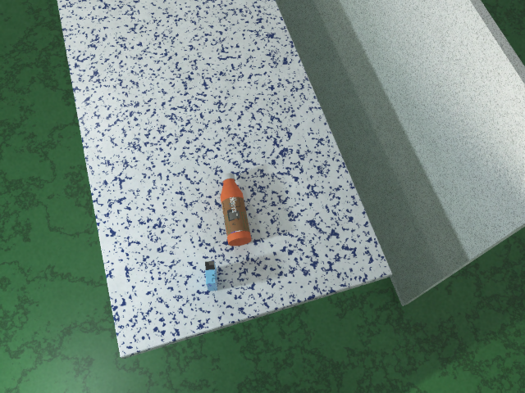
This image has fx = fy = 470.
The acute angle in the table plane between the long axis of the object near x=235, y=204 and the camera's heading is 14°.
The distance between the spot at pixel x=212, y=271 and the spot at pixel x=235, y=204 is 16.1 cm.
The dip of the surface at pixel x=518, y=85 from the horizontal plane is 90°.
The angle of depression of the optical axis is 66°.
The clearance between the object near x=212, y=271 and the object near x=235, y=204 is 5.5 cm.
